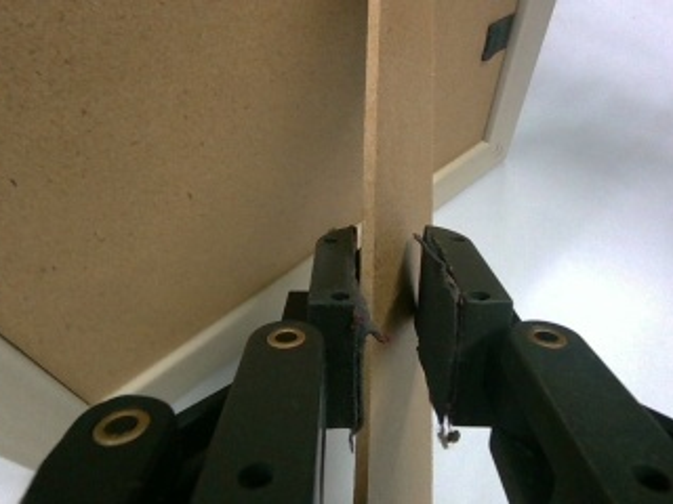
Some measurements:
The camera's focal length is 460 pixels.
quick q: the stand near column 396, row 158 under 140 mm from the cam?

yes

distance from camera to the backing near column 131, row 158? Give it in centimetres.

12.4 cm

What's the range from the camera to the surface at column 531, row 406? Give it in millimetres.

62 mm

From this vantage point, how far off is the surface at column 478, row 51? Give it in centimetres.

19.8 cm

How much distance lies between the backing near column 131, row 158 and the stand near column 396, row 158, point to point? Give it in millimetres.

73 mm

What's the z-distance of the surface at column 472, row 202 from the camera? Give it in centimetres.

23.8 cm

